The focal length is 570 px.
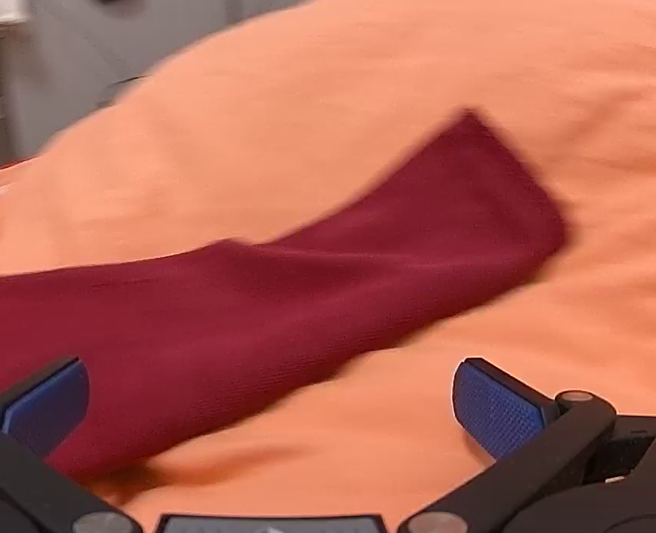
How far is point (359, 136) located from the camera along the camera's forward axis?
1.139ft

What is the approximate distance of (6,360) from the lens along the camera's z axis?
251mm

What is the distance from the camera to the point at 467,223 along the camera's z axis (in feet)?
0.848

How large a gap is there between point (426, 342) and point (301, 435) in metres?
0.061

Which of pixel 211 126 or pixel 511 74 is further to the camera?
pixel 211 126

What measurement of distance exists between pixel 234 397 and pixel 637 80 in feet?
0.859

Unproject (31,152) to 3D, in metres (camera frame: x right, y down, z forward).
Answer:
(-0.924, -0.349, 1.583)

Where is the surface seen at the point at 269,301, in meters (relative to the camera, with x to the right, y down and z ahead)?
(-0.027, 0.017, 0.267)

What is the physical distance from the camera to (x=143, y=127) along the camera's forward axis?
0.443 metres

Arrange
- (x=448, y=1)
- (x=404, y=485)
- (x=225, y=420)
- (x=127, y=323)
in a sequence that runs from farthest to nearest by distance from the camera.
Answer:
1. (x=448, y=1)
2. (x=127, y=323)
3. (x=225, y=420)
4. (x=404, y=485)

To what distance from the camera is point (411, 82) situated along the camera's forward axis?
35.1 centimetres

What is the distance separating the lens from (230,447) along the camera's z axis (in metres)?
0.215

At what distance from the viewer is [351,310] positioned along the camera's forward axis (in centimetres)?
24.3

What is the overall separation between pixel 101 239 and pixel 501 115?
258 mm

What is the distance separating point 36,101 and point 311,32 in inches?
57.29

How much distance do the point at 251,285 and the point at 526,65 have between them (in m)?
0.205

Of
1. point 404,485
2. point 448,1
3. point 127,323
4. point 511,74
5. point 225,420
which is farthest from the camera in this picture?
point 448,1

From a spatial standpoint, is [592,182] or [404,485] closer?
[404,485]

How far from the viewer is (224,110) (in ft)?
1.344

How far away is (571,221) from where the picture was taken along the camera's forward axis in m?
0.245

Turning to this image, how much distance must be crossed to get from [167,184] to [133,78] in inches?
58.58

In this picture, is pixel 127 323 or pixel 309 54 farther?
pixel 309 54

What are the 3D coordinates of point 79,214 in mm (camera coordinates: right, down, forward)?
(-176, -36, 377)
